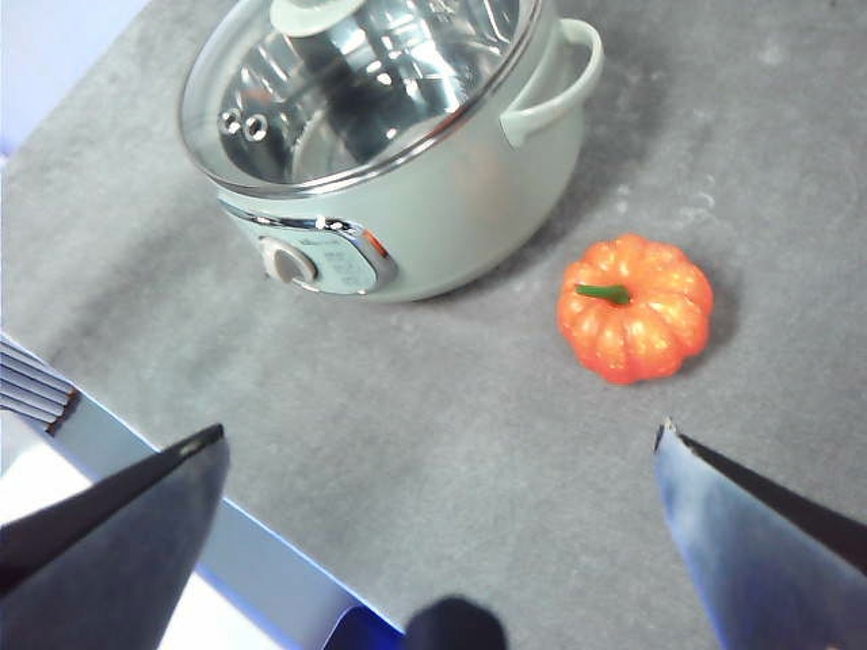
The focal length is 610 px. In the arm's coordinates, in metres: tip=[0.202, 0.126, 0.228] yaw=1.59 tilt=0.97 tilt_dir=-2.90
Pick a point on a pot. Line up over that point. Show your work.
Pot: pixel (431, 102)
Spot straight below the gripper: (572, 595)
Gap right in the image ~ -0.066 m
Gap up in the image ~ 0.353 m
Image right, in the arm's axes = (cos(yaw), sin(yaw)) = (cos(1.59), sin(1.59)) = (-0.019, 1.000)
Image up, in the arm's axes = (-sin(yaw), cos(yaw)) = (-1.000, -0.019)
Move = gap right * image right + gap up * image up = -0.066 * (-0.019, 1.000) + 0.353 * (-1.000, -0.019) = (-0.352, -0.073) m
Goal = tip + move = (0.202, 0.126) + (-0.352, -0.073) = (-0.150, 0.053) m
Distance to move = sqrt((-0.352)**2 + (-0.073)**2) = 0.359 m
Already lined up (within 0.02 m)? 0.359 >= 0.02, so no
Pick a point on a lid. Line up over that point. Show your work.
Lid: pixel (287, 115)
Spot straight below the gripper: (572, 595)
Gap right in the image ~ -0.171 m
Gap up in the image ~ 0.335 m
Image right, in the arm's axes = (cos(yaw), sin(yaw)) = (cos(1.59), sin(1.59)) = (-0.019, 1.000)
Image up, in the arm's axes = (-sin(yaw), cos(yaw)) = (-1.000, -0.019)
Move = gap right * image right + gap up * image up = -0.171 * (-0.019, 1.000) + 0.335 * (-1.000, -0.019) = (-0.332, -0.177) m
Goal = tip + move = (0.202, 0.126) + (-0.332, -0.177) = (-0.130, -0.051) m
Distance to move = sqrt((-0.332)**2 + (-0.177)**2) = 0.376 m
Already lined up (within 0.02 m)? 0.376 >= 0.02, so no
